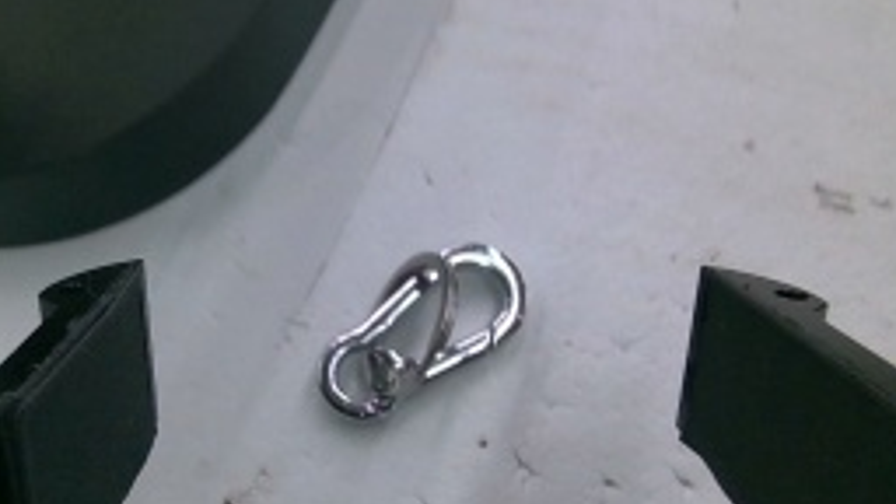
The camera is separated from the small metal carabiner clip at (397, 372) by 6.1 in.
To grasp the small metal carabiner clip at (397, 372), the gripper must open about 0.9 in.
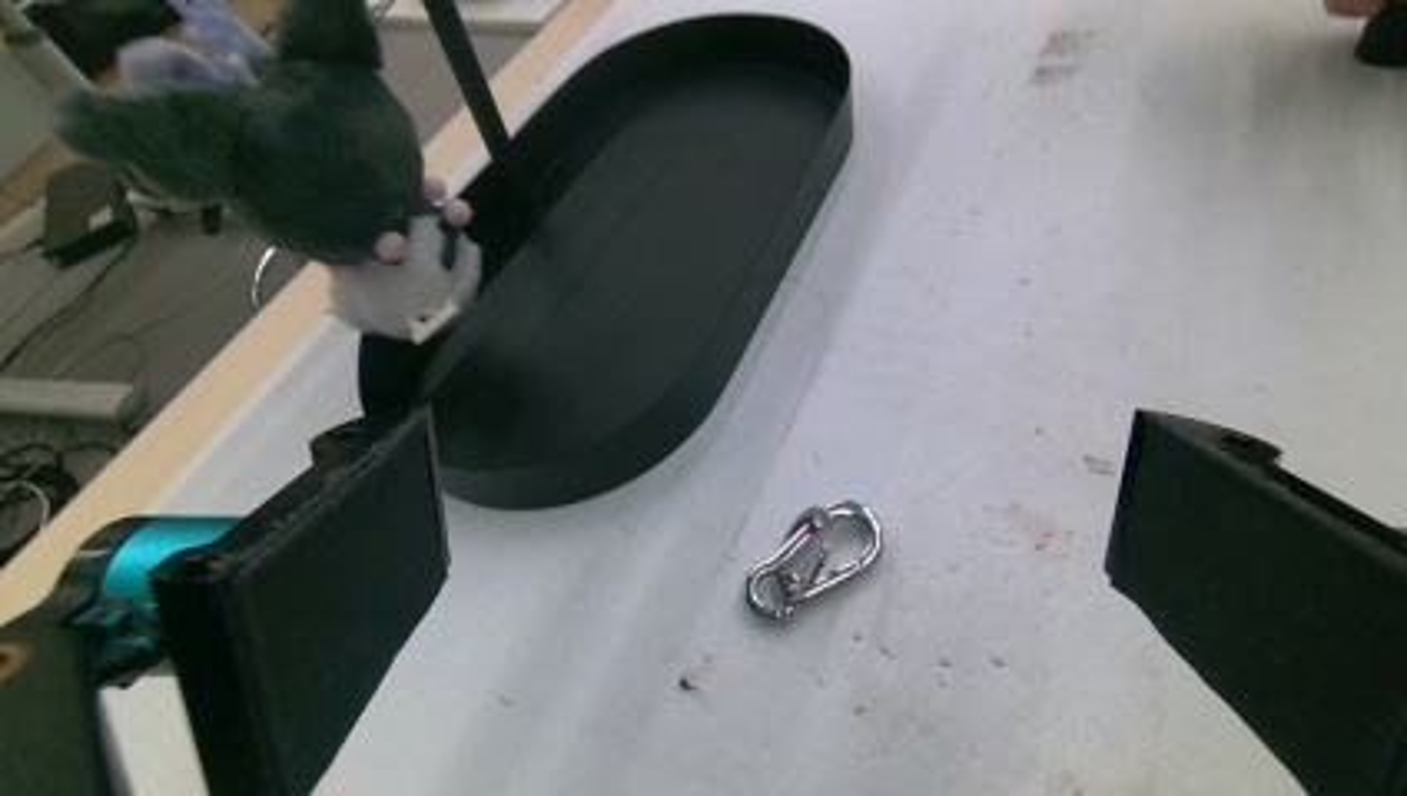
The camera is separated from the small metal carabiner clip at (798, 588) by 8.7 in.
